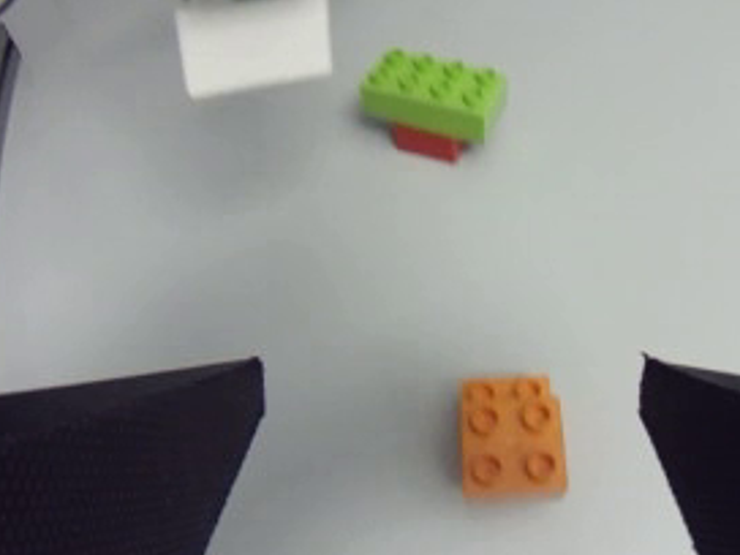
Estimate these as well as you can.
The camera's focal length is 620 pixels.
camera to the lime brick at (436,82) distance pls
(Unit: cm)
28.1
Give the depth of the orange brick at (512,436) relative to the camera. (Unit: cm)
18.0
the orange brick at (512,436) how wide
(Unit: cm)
3.1
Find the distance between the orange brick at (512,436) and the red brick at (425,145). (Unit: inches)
6.4
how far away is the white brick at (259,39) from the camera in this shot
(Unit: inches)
4.6
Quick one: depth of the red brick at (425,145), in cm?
30.4
